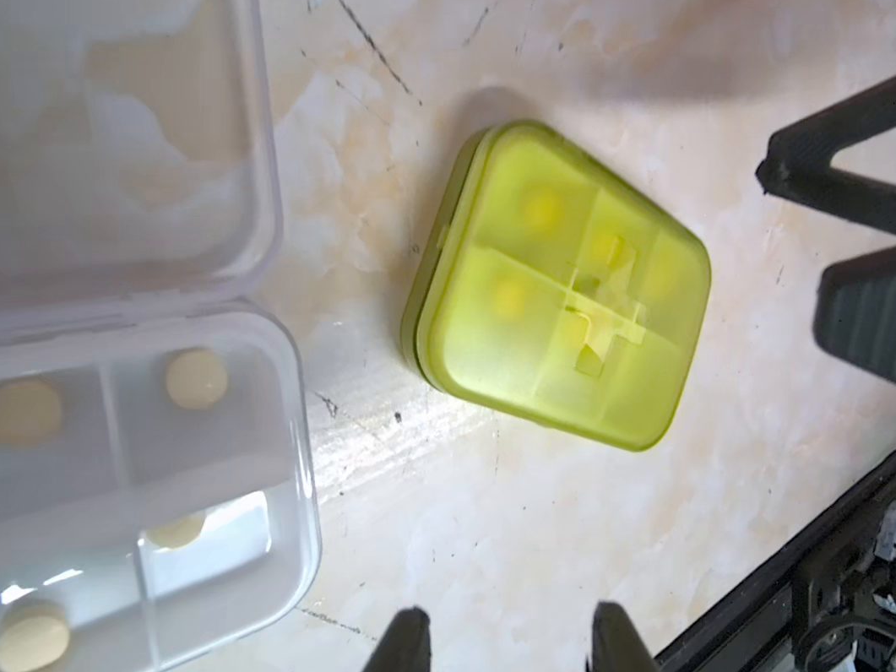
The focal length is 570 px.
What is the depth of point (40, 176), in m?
0.10
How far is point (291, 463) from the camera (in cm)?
12.0
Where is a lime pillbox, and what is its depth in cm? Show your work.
Position in the image: (555, 284)
Opposite edges: (521, 417), (606, 167)
Size in the image = sqrt((606 - 521)^2 + (417 - 167)^2) = 264 px
True size: about 6.9 cm
Depth = focal length * true size / size in the image = 570 * 6.9 / 264 = 14.9 cm
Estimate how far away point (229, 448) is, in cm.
12.0
